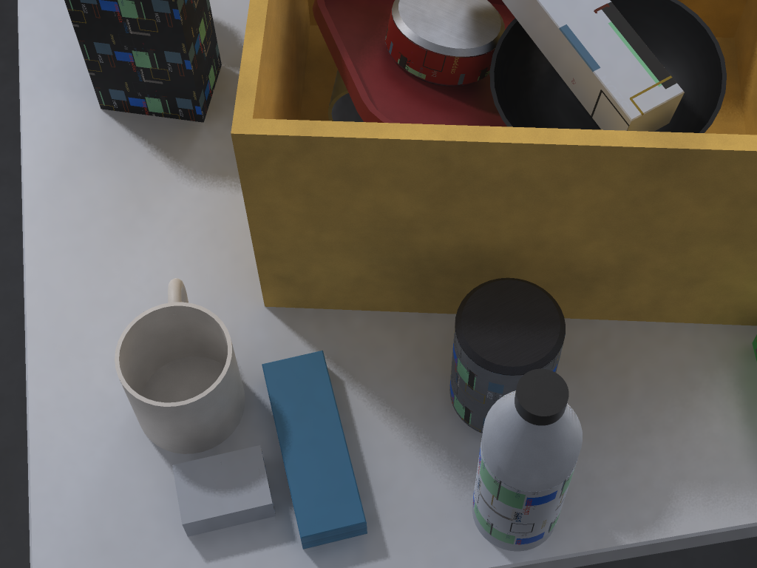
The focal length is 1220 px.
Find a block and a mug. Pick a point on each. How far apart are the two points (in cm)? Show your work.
Block: pixel (223, 490), depth ≈ 84.6 cm
Mug: pixel (179, 370), depth ≈ 91.7 cm
Offset in the image plane ≈ 8.9 cm
Depth offset = 91.7 - 84.6 = 7.1 cm
Straight-line distance = sqrt(offset in the image plane^2 + depth offset^2) = sqrt(8.9^2 + 7.1^2) = 11.4 cm
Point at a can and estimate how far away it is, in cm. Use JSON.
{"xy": [501, 343], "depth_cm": 80.5}
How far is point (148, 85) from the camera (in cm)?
100.9
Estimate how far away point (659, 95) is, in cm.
81.2
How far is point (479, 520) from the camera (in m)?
0.839
